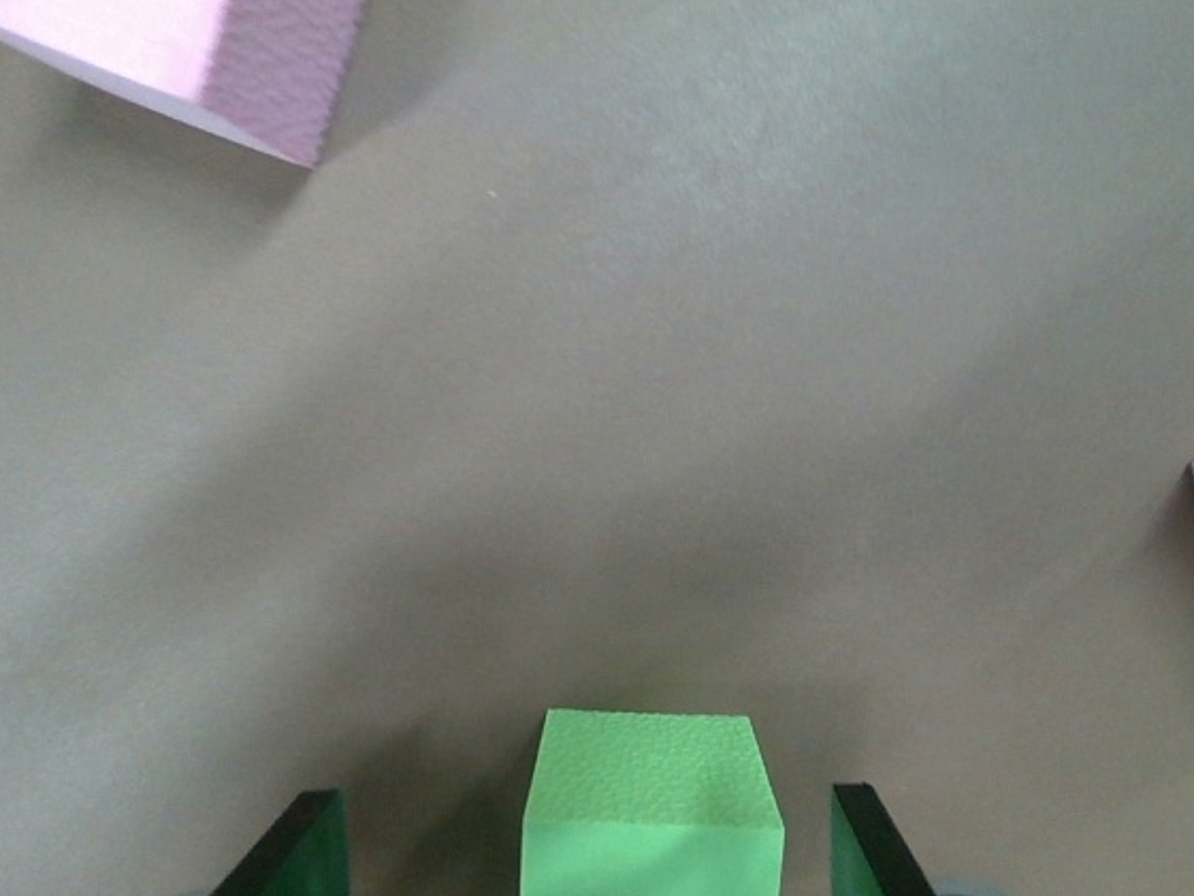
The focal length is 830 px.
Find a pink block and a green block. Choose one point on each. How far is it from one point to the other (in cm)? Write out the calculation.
Pink block: at (235, 58), depth ≈ 16.2 cm
Green block: at (651, 841), depth ≈ 17.6 cm
Offset in the image plane ≈ 18.0 cm
Depth offset = 17.6 - 16.2 = 1.4 cm
Distance = √(offset in the image plane² + depth offset²) = √(18.0² + 1.4²) = 18.1 cm
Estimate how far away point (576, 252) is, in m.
0.22
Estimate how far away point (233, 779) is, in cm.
24.5
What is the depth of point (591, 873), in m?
0.18
